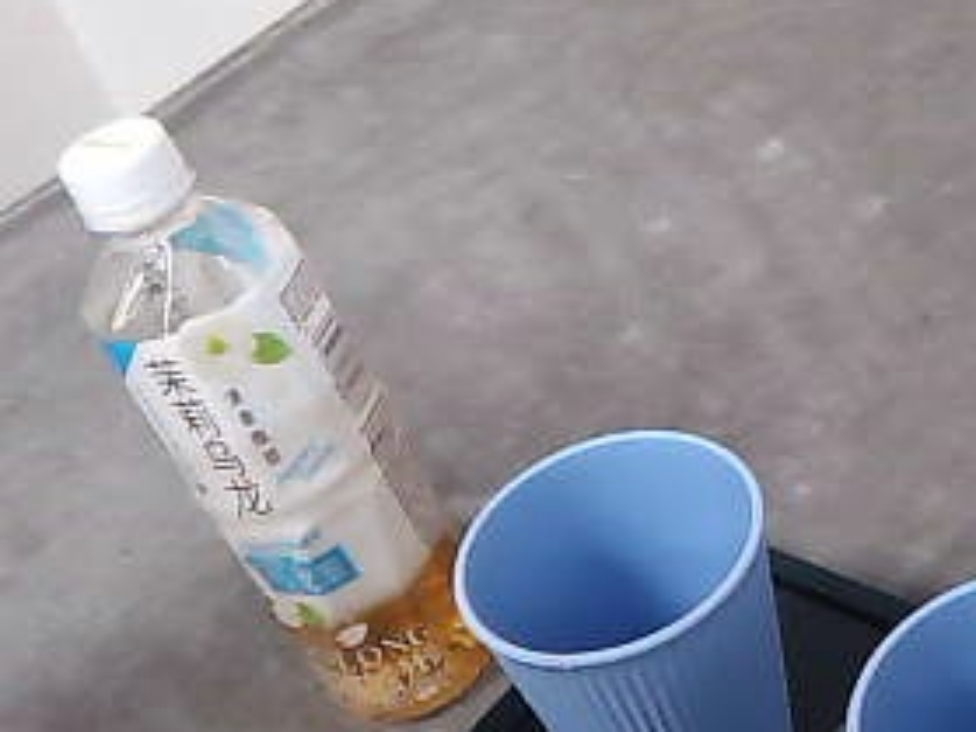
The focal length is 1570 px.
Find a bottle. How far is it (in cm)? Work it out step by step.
Pixel: (222, 334)
Endpoints: (184, 472), (358, 362)
Size in pixels = sqrt((358 - 184)^2 + (472 - 362)^2) = 206 px
True size: about 5.6 cm
Depth = focal length * true size / size in pixels = 1570 * 5.6 / 206 = 42.7 cm
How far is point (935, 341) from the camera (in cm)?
60.0
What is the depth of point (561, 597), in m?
0.440
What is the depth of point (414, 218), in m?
0.764
